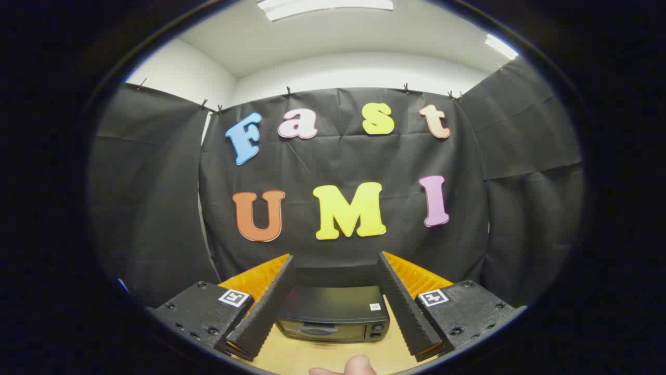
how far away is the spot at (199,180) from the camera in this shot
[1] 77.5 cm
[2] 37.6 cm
[1] 77.5 cm
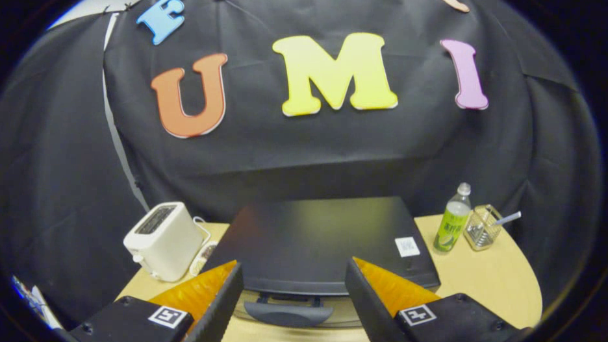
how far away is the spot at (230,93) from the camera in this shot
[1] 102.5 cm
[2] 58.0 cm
[2] 58.0 cm
